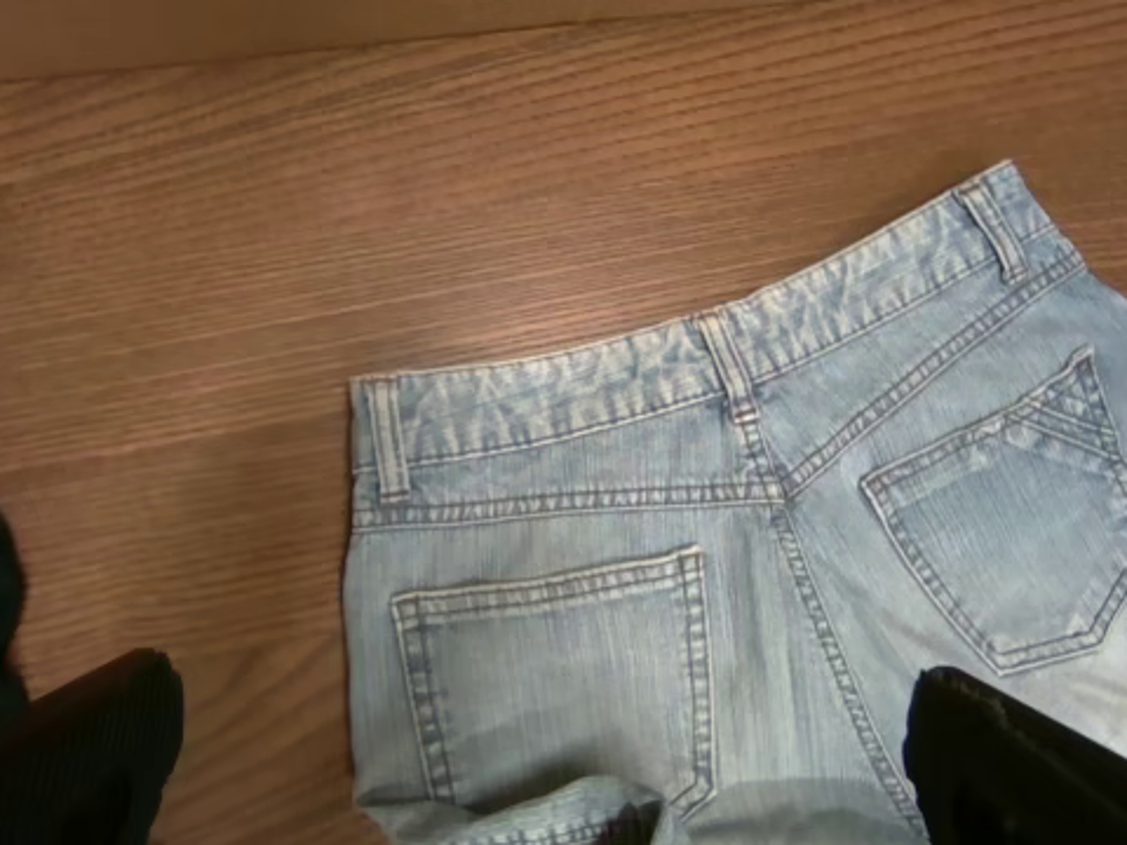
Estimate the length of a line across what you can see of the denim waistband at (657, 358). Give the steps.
Real size ≈ 35.5 cm
Endpoints: (352, 461), (1051, 226)
Apparent size = √((1051 − 352)² + (461 − 226)²) = 737 px
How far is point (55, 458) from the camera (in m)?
0.312
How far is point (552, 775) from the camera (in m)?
0.327
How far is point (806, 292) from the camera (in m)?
0.366
